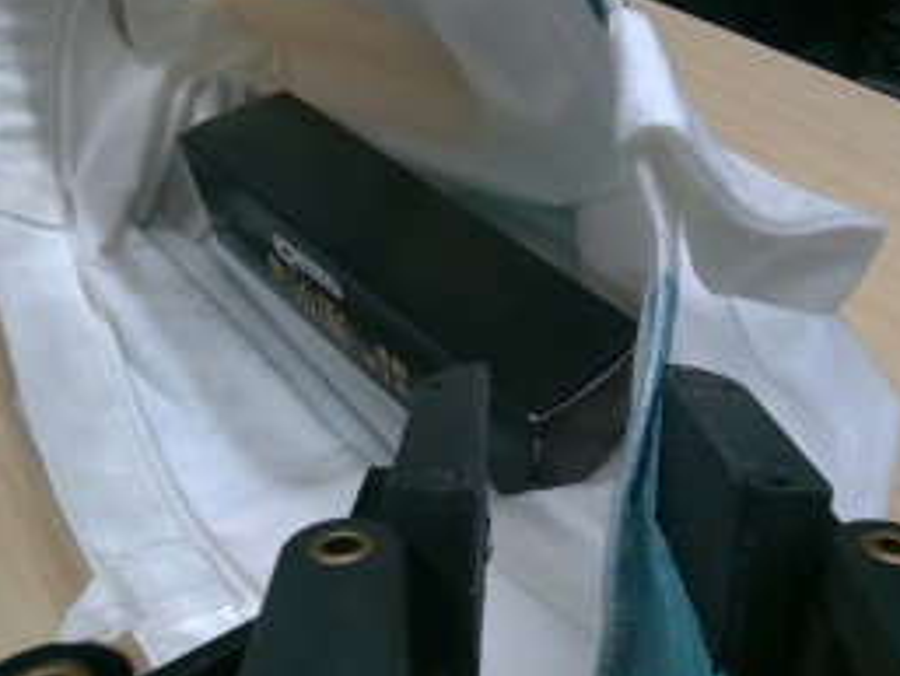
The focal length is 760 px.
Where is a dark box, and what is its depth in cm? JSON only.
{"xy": [421, 288], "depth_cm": 22.9}
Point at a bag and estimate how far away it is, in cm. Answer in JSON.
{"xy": [208, 425], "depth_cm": 23.9}
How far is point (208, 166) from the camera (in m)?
0.272
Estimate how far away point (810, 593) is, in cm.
7.5
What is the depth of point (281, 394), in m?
0.248
